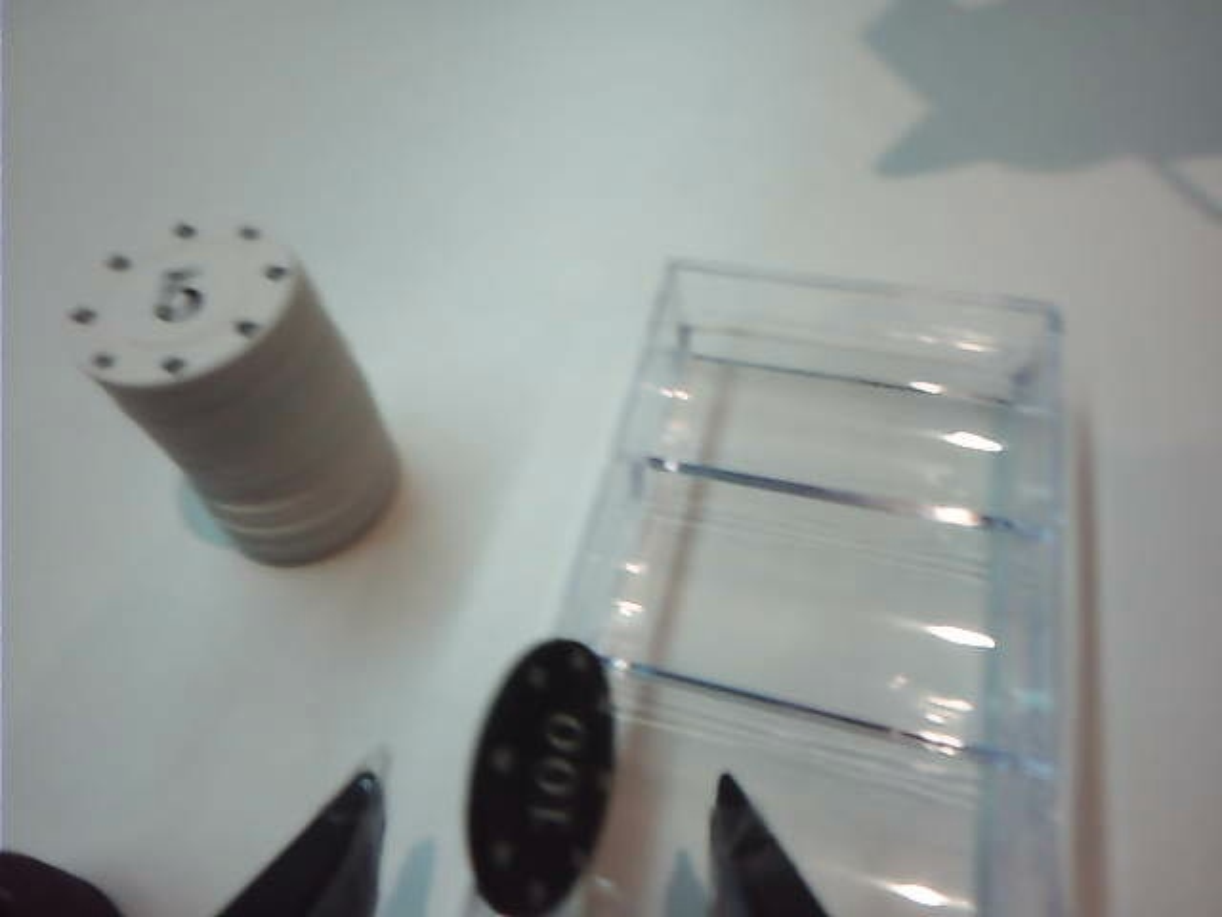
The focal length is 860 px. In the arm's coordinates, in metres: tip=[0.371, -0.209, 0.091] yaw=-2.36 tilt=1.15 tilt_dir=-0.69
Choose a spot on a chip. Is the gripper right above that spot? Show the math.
Chip: pixel (541, 772)
Going straight down, the gripper lands at: (633, 896)
Error right in the image ≈ -0.006 m
Error up in the image ≈ 0.011 m
Image right, in the arm's axes = (cos(yaw), sin(yaw)) = (cos(-2.36), sin(-2.36)) = (-0.710, -0.704)
Image up, in the arm's axes = (-sin(yaw), cos(yaw)) = (0.704, -0.710)
Move = error right · image right + error up · image up = -0.006 · (-0.710, -0.704) + 0.011 · (0.704, -0.710) = (0.012, -0.004) m
Target = tip + move = (0.371, -0.209) + (0.012, -0.004) = (0.383, -0.213) m
Distance to move = √(0.012² + (-0.004)²) = 0.013 m
Lined up (within 0.02 m)? 0.013 < 0.02, so yes
